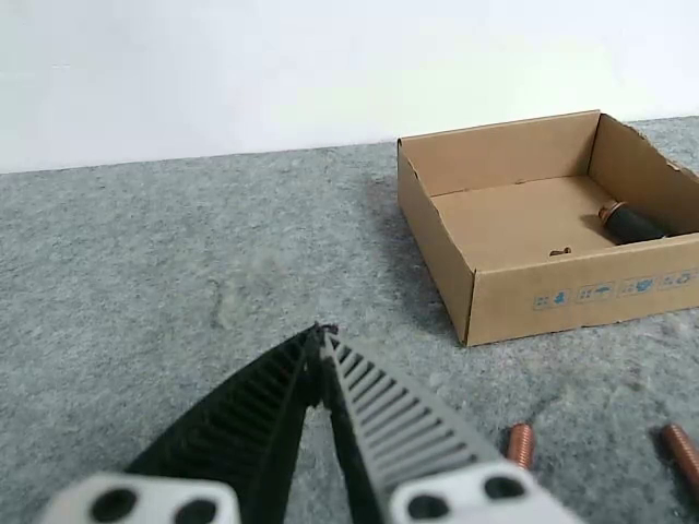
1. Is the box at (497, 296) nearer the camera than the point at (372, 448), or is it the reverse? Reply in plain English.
Measured from the camera, the closer of the box at (497, 296) and the point at (372, 448) is the point at (372, 448).
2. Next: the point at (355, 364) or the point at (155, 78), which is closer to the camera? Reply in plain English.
Out of the point at (355, 364) and the point at (155, 78), closest to the camera is the point at (355, 364).
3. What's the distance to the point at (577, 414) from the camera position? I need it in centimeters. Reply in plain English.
The camera is separated from the point at (577, 414) by 22.2 centimetres.
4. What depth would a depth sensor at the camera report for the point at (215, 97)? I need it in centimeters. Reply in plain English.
Along the camera's viewing axis, the point at (215, 97) is 42.1 centimetres out.
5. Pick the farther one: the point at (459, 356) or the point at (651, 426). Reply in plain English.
In terms of distance to the camera, between the point at (459, 356) and the point at (651, 426) the larger belongs to the point at (459, 356).
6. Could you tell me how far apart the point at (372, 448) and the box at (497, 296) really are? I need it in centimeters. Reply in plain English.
From the point at (372, 448) to the box at (497, 296) it is 16.1 centimetres.
